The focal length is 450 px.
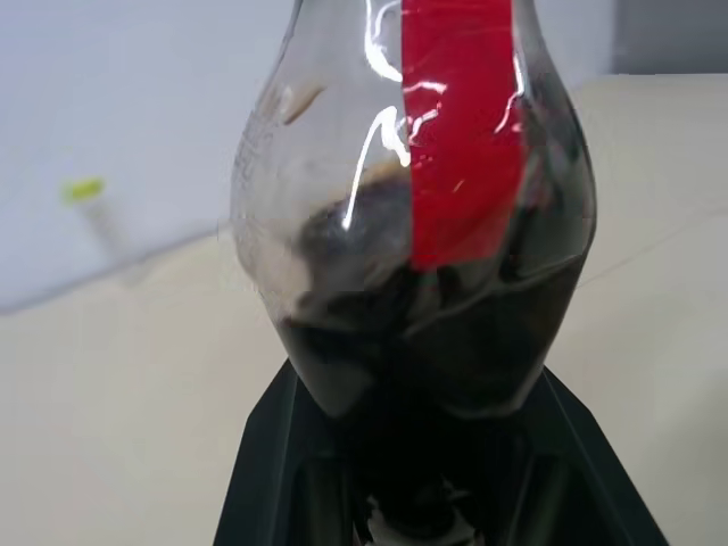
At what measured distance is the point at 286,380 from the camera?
0.07 m

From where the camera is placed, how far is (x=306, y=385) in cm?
6.7

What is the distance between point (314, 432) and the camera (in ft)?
0.21

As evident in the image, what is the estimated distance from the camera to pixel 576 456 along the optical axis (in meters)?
0.06

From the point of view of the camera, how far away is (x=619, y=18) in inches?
31.96

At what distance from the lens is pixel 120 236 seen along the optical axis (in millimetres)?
489

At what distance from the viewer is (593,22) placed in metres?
0.80

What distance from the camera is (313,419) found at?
0.215ft

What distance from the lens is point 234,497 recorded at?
0.189 feet
